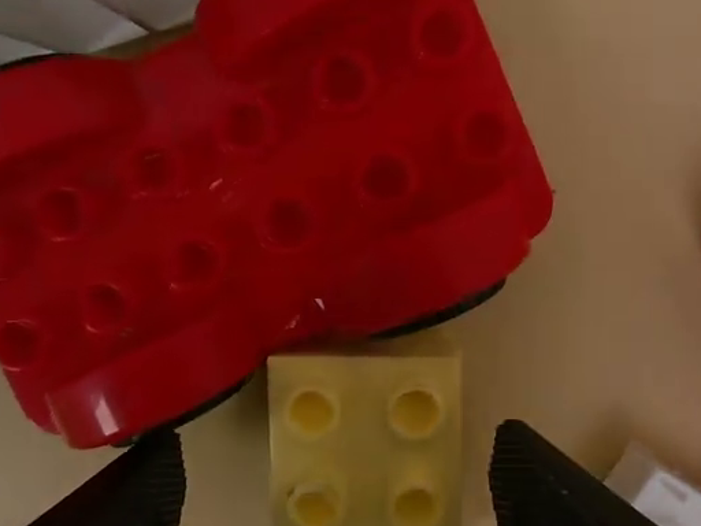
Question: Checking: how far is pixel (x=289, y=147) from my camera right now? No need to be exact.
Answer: Roughly 8 cm.

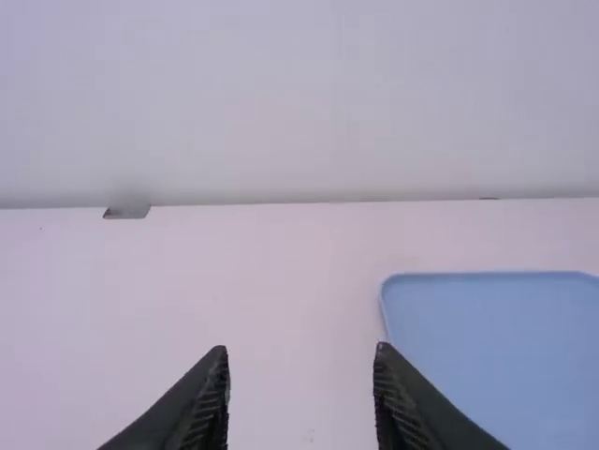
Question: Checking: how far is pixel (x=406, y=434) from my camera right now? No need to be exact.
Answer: Roughly 7 cm.

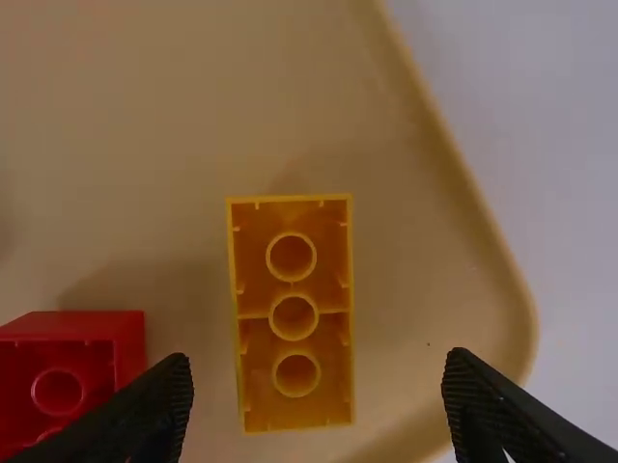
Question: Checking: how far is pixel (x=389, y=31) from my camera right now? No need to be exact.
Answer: Roughly 11 cm.

